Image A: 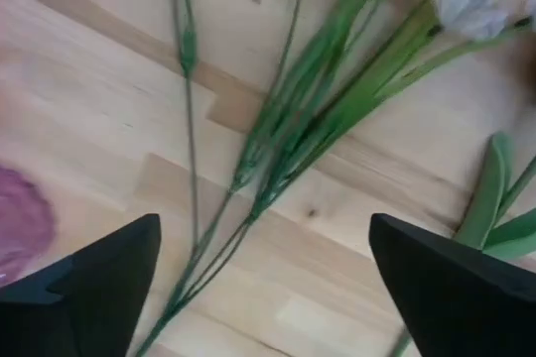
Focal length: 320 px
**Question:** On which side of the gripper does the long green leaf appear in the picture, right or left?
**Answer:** right

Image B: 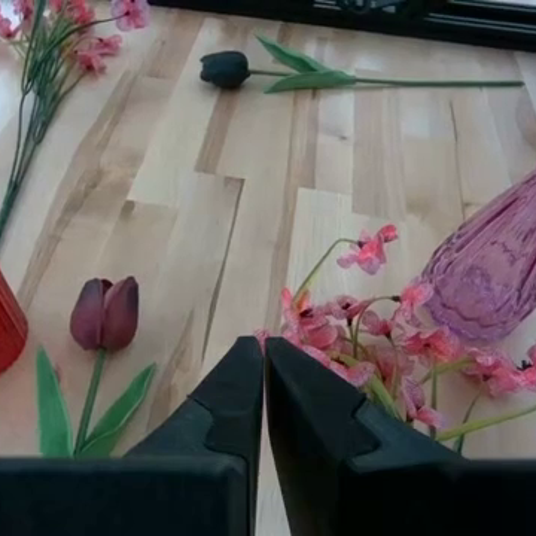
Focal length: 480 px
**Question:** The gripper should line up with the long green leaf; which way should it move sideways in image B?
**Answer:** left

